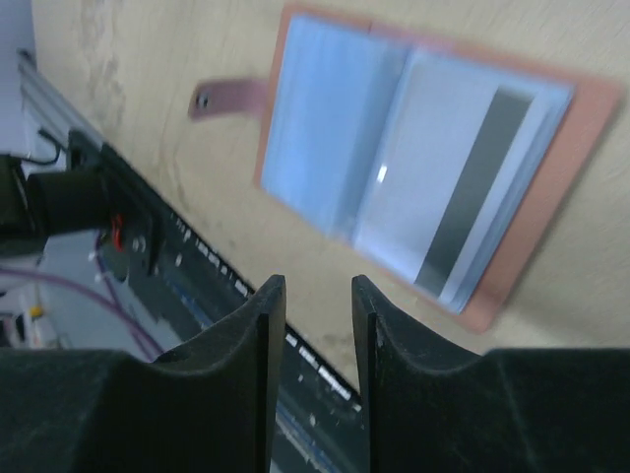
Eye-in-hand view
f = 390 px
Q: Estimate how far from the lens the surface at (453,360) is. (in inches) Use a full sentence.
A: The surface at (453,360) has a depth from the camera of 2.8 in.
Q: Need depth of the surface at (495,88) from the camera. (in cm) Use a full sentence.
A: The surface at (495,88) sits 14.1 cm from the camera.
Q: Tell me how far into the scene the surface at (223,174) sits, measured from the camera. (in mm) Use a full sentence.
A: The surface at (223,174) appears at a camera distance of 271 mm.
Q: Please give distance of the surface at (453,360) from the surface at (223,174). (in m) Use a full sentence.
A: As the crow flies, the surface at (453,360) to the surface at (223,174) is 0.232 m.
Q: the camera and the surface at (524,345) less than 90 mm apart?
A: No.
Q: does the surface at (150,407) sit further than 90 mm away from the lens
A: No.
